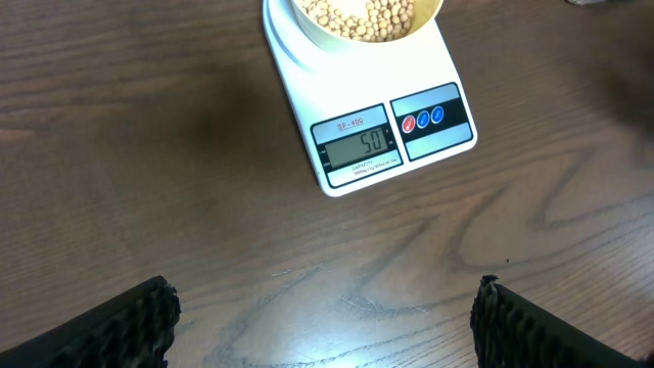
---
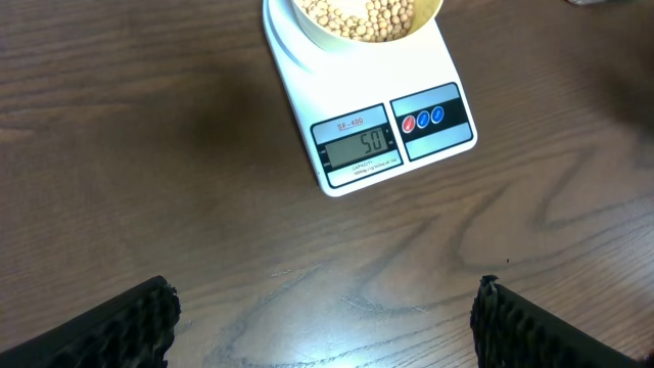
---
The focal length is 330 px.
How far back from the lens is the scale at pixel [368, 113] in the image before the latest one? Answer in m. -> About 0.279 m.
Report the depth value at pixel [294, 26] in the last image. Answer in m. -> About 0.263 m.
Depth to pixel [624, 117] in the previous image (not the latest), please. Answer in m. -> About 0.348 m.
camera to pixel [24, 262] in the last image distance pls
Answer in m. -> About 0.241 m.
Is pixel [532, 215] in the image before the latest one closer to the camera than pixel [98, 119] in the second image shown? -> No.
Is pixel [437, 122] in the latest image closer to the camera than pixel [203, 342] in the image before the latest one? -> No.
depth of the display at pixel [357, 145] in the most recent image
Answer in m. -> About 0.276 m.
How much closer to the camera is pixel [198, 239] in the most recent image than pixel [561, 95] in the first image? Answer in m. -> 0.077 m.
